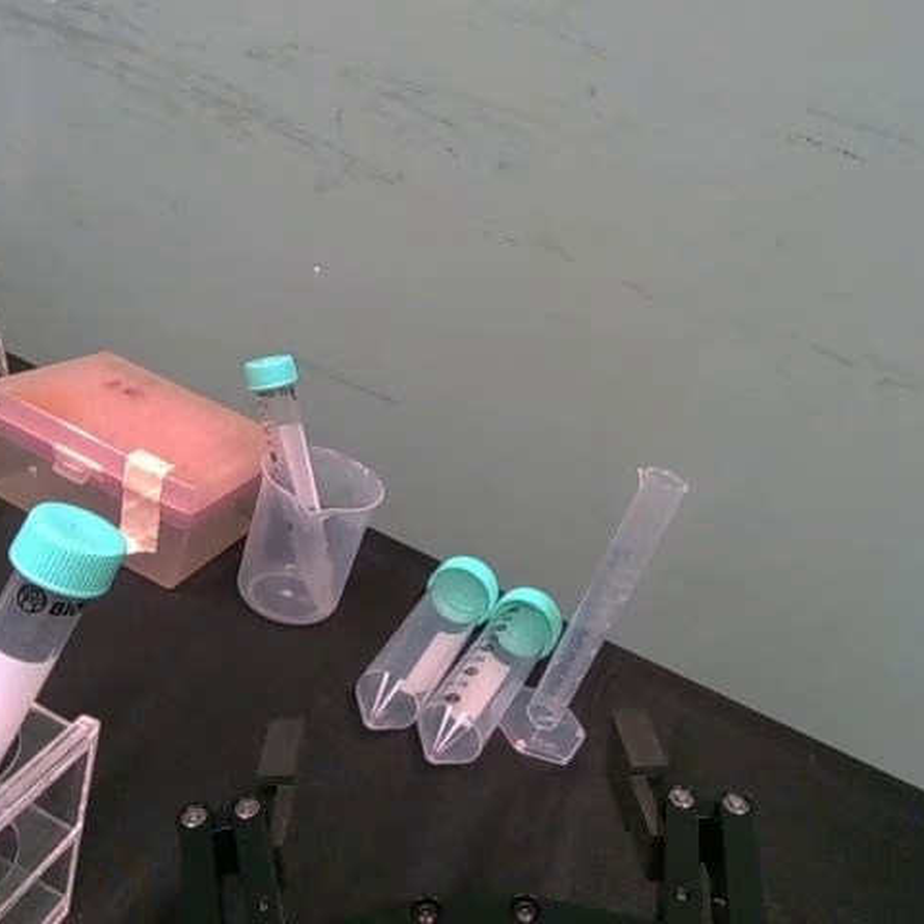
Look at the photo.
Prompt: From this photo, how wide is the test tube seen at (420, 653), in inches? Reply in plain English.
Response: The test tube seen at (420, 653): about 1.1 in.

